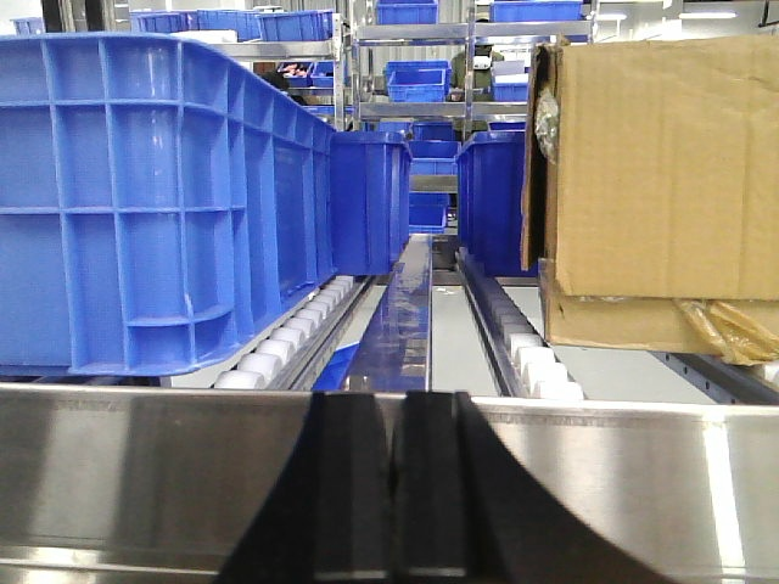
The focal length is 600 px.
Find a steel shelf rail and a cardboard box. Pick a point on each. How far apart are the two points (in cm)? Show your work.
Steel shelf rail: at (158, 470), depth ≈ 21.9 cm
Cardboard box: at (665, 184), depth ≈ 36.6 cm
Difference across the image ≈ 28.1 cm
Depth difference = 36.6 - 21.9 = 14.7 cm
Distance = sqrt(difference across the image^2 + depth difference^2) = sqrt(28.1^2 + 14.7^2) = 31.7 cm
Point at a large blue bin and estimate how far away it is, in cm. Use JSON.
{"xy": [158, 194], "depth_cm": 28.5}
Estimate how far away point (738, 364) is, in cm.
38.7
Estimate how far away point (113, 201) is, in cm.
27.8
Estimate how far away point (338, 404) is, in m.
0.105
